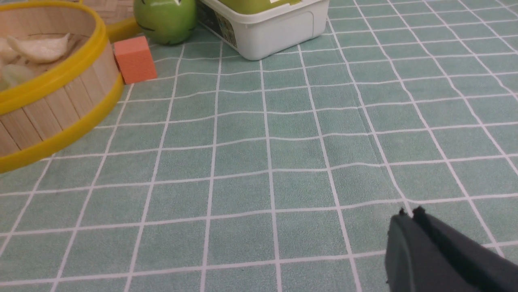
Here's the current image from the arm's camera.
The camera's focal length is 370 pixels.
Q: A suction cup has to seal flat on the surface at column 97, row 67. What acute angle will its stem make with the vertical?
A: 89 degrees
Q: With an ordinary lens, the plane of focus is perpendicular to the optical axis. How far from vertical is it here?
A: 43 degrees
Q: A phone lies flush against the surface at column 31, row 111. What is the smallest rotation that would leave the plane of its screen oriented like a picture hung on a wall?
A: 3 degrees
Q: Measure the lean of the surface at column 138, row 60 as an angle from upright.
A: 2 degrees
